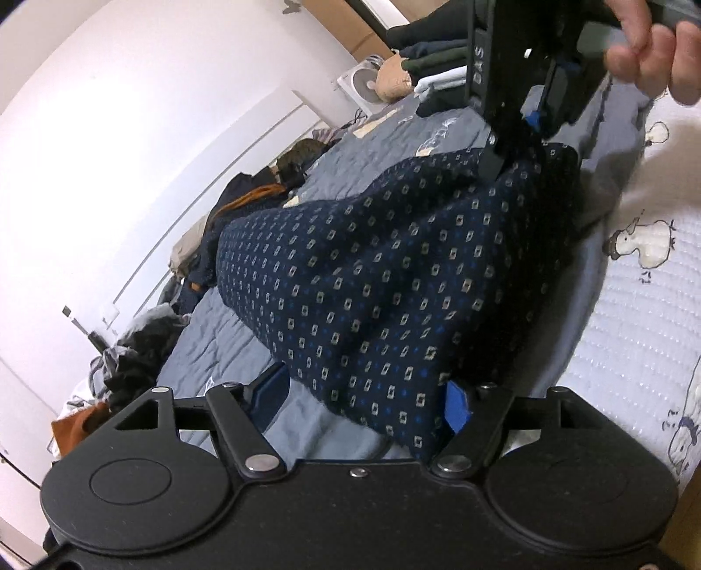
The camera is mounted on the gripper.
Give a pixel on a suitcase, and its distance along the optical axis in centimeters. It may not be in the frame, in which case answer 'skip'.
skip
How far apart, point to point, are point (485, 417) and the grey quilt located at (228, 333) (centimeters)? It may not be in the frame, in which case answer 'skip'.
About 49.0cm apart.
